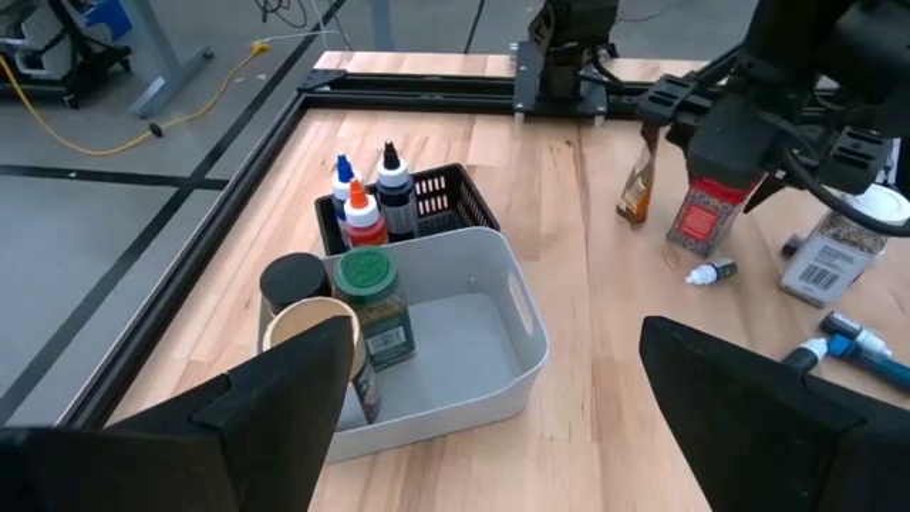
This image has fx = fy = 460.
### The black-lidded jar at (295,282) stays put; if you carried the black basket at (452,208) there, would you move it right or left across the image?
Left

### Compared with the grey bin at (459,386), is the black-lidded jar at (295,282) further right or left in the photo?
Left

### Can you tell whether the black basket at (452,208) is farther from the camera or closer to it than the green-lidded jar at (367,286)?
Farther

### in the photo, does the grey bin at (459,386) have to go down or up to get to the green-lidded jar at (367,286)?
Up

### If someone dragged the black-lidded jar at (295,282) to the black basket at (452,208), would that drag bring the object closer to the camera or farther from it?
Farther

### To get the green-lidded jar at (367,286) onto the black basket at (452,208), is the required image direction down or up?
Up

